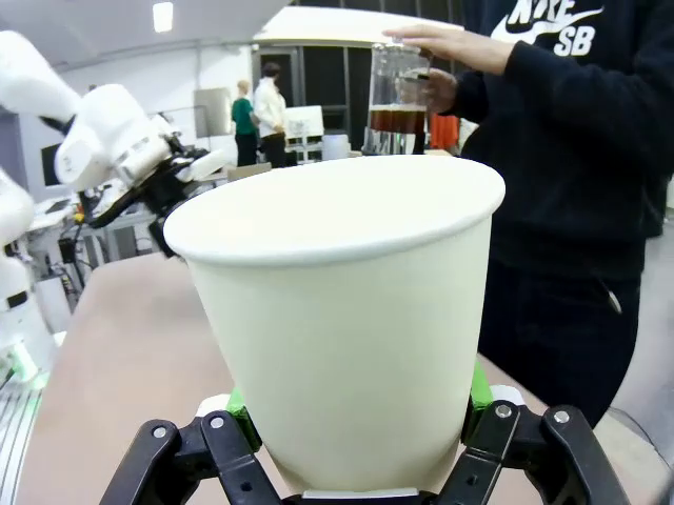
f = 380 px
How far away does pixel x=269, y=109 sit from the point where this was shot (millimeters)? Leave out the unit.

4019

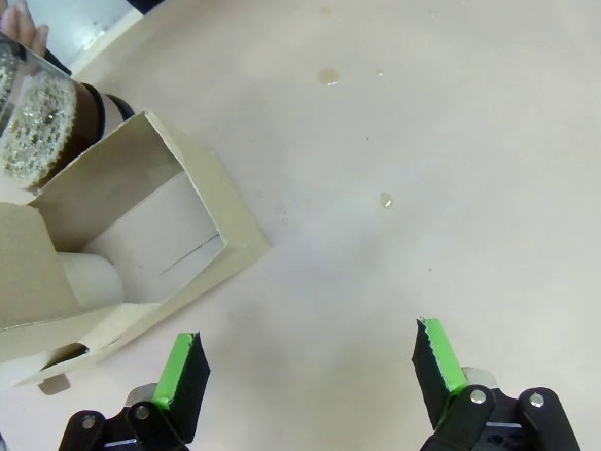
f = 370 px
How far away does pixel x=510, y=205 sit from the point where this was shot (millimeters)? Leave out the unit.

223

